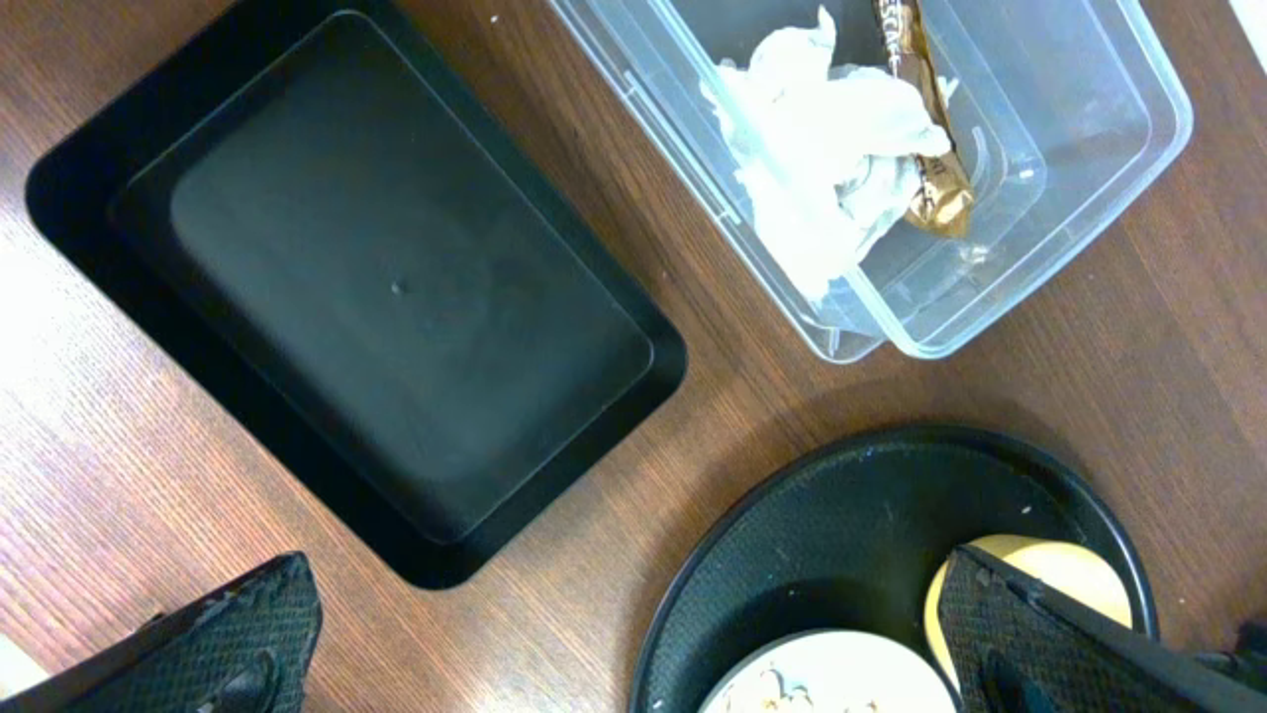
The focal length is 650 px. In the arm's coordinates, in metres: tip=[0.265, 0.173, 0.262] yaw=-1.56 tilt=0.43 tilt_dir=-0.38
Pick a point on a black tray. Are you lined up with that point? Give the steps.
Black tray: pixel (297, 201)
Where the gripper would land: (550, 390)
Offset right in the image ≈ -0.131 m
Offset up in the image ≈ 0.100 m
Image right, in the arm's axes = (cos(yaw), sin(yaw)) = (cos(-1.56), sin(-1.56)) = (0.011, -1.000)
Image up, in the arm's axes = (-sin(yaw), cos(yaw)) = (1.000, 0.011)
Move = offset right × image right + offset up × image up = -0.131 × (0.011, -1.000) + 0.100 × (1.000, 0.011) = (0.099, 0.132) m
Goal = tip + move = (0.265, 0.173) + (0.099, 0.132) = (0.364, 0.305) m
Distance to move = √(0.099² + 0.132²) = 0.165 m
Lined up (within 0.02 m)? 0.165 ≥ 0.02, so no
